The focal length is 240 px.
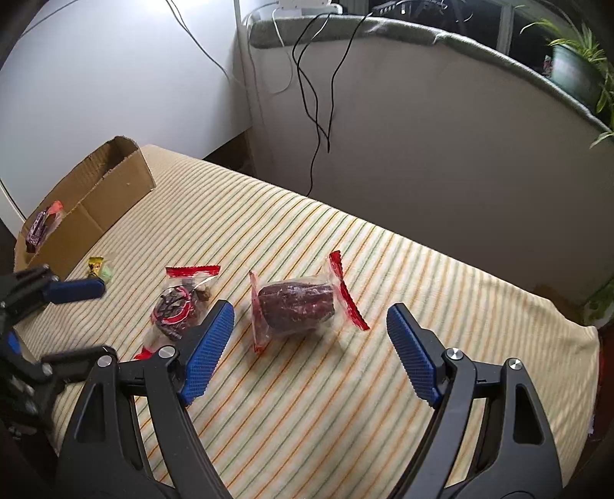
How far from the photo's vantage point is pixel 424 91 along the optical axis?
326mm

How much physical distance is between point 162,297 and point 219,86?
553 millimetres

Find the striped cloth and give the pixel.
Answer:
[345,384]

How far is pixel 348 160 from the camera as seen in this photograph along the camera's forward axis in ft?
1.755

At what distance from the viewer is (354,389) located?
12.9 cm

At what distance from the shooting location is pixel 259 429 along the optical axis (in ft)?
0.374

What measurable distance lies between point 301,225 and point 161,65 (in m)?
0.470

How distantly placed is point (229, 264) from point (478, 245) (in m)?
0.554

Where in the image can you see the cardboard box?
(96, 200)

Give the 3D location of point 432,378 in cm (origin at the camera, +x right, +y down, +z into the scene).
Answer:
(4.1, 4.5, 6.1)

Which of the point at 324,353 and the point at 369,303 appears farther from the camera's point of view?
the point at 369,303

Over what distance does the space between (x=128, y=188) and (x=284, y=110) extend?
17.28 inches

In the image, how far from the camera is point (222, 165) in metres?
0.692

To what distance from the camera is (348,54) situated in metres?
0.345

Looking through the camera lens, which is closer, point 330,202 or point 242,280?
point 242,280

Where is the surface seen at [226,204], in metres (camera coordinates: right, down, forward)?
(-0.087, -0.040, 0.237)

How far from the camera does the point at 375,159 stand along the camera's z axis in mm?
490

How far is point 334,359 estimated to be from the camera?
0.471 ft

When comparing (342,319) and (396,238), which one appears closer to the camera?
(342,319)

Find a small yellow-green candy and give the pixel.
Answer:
(98, 266)
